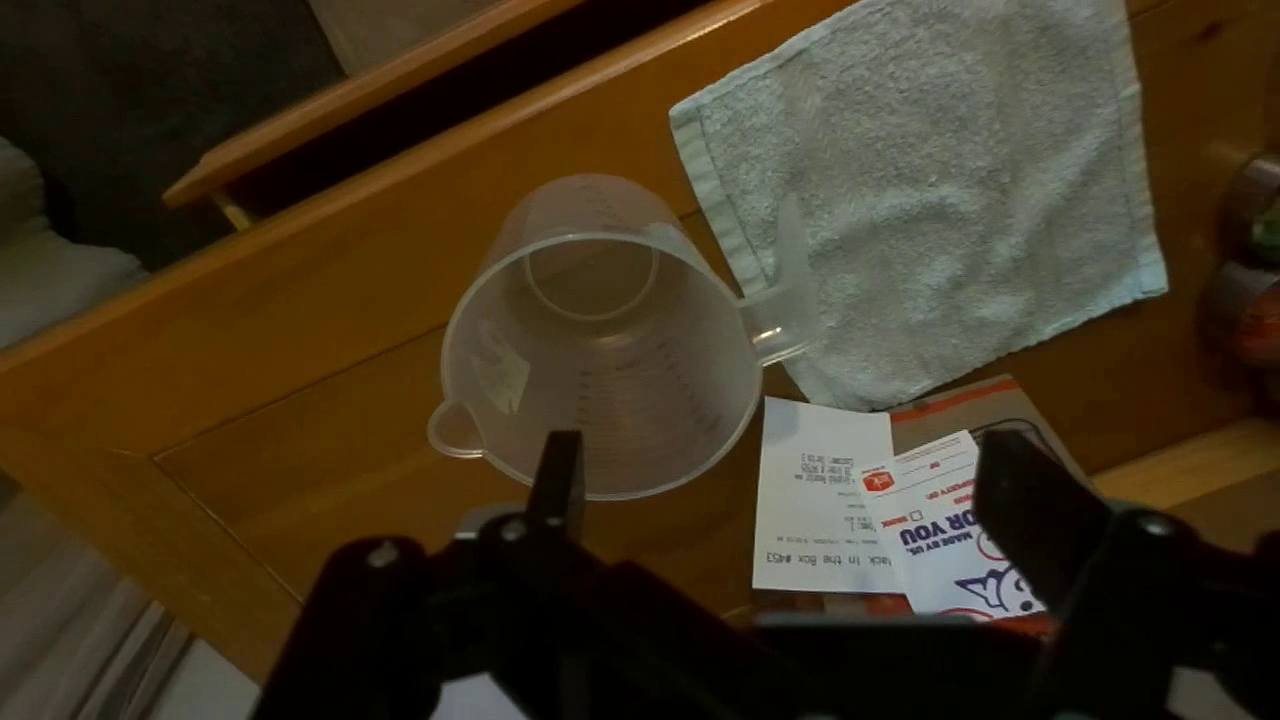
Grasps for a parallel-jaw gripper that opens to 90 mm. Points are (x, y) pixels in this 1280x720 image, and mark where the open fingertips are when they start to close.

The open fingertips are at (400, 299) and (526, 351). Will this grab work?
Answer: Yes

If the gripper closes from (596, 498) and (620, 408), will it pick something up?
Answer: Yes

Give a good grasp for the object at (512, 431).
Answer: [[638, 253], [665, 186]]

